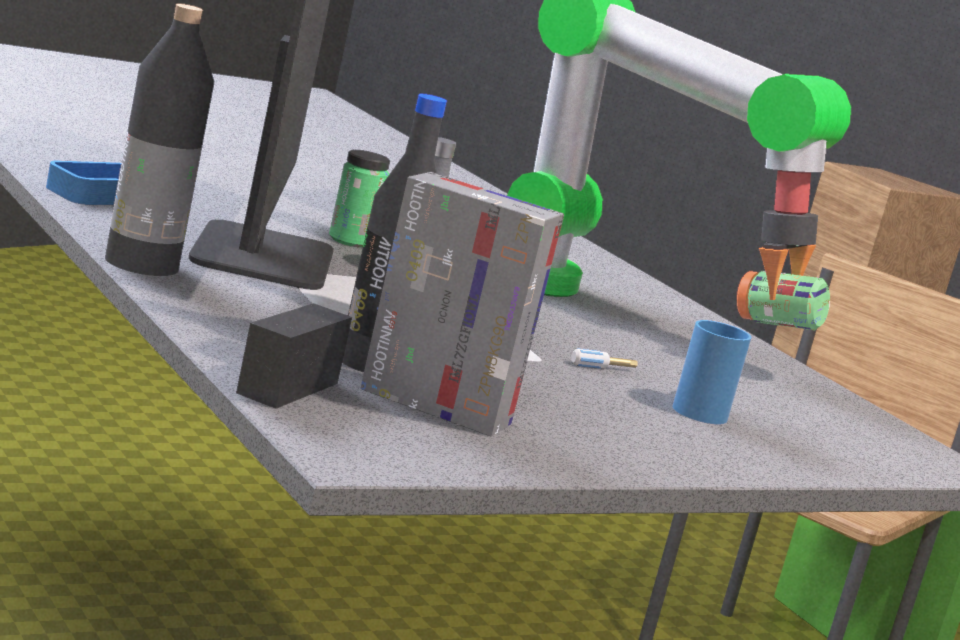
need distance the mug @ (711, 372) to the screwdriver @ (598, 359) It comes to 0.17 m.
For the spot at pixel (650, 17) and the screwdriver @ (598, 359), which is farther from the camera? the spot at pixel (650, 17)
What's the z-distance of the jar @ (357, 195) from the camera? 2.35 m or so.
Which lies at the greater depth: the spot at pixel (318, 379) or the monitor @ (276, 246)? The monitor @ (276, 246) lies farther out.
